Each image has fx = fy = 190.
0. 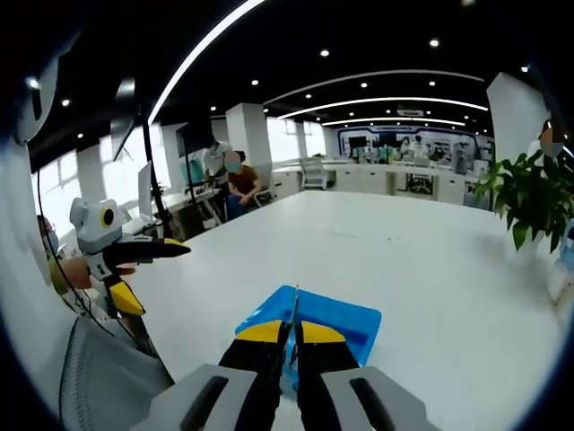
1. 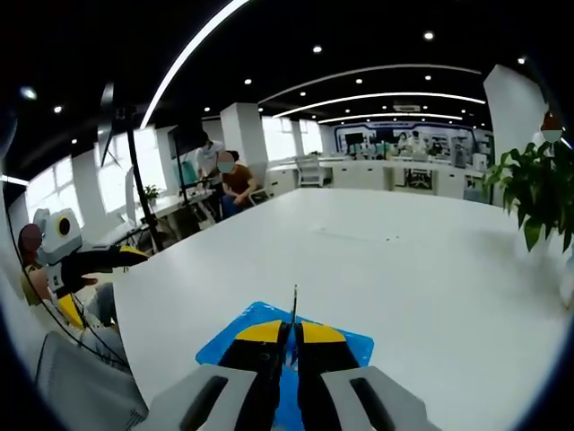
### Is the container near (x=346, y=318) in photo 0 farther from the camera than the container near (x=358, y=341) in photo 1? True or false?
True.

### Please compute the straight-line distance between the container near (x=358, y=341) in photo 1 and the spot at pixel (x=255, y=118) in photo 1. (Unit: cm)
About 452 cm.

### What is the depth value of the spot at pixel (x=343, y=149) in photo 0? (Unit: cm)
About 552 cm.

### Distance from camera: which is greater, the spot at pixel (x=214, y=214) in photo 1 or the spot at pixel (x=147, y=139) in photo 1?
The spot at pixel (x=147, y=139) in photo 1.

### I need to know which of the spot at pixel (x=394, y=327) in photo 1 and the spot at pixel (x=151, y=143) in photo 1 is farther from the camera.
The spot at pixel (x=151, y=143) in photo 1.

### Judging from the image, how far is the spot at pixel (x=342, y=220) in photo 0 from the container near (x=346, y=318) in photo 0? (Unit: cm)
About 49 cm.

